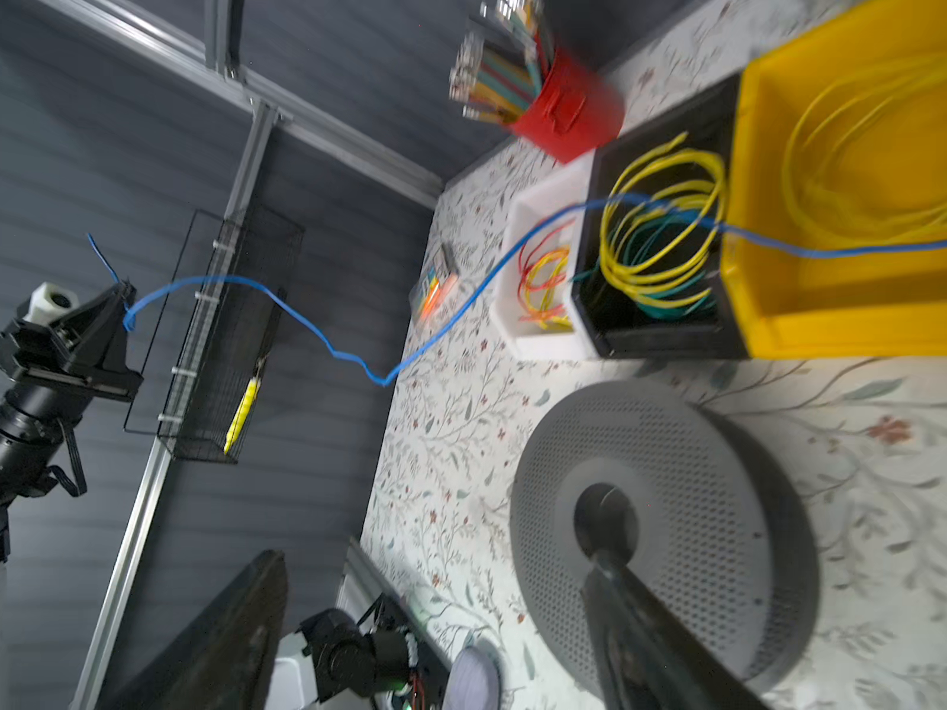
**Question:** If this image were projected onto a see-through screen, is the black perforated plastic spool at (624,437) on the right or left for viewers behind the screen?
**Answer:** left

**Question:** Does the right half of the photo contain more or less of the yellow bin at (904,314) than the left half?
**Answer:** more

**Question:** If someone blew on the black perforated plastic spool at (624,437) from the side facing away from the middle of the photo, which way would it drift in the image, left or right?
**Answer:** left

